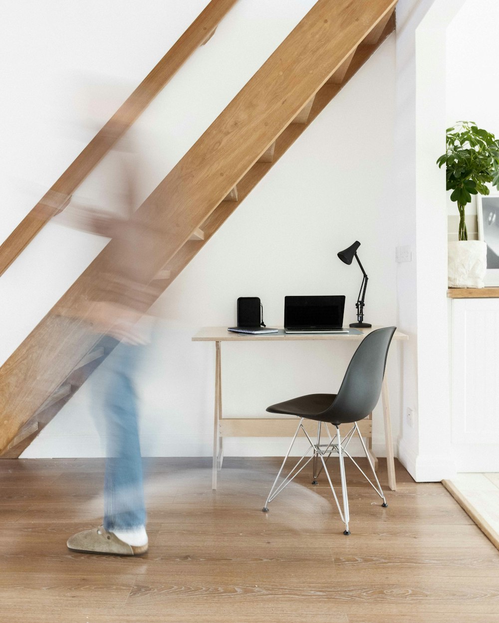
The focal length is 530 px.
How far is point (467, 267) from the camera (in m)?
2.82
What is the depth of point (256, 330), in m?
2.81
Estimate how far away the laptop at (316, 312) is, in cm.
282.0
